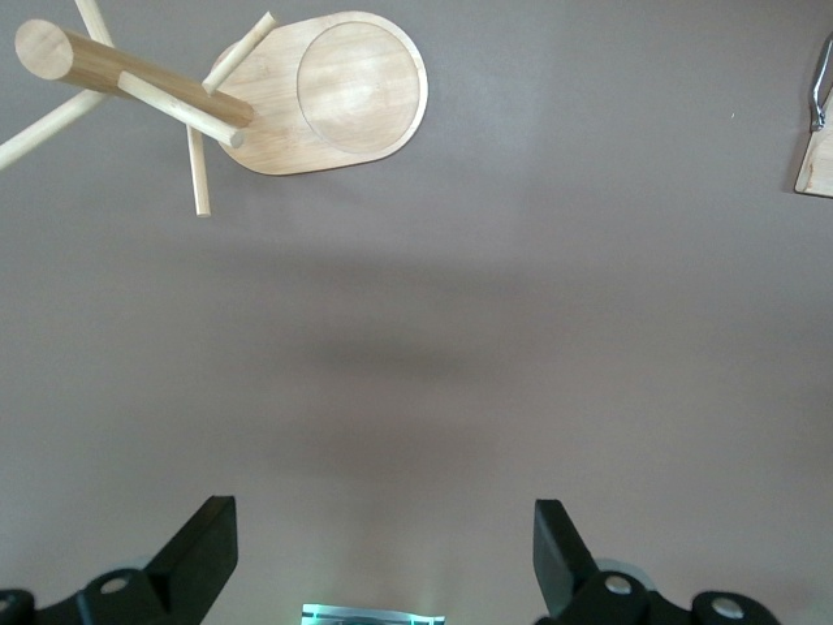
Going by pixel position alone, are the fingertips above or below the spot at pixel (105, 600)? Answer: above
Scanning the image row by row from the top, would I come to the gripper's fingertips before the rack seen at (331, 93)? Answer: no
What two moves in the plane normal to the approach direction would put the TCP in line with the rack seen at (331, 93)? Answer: left by 78 mm / up by 252 mm
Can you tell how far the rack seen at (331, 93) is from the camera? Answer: 491 mm
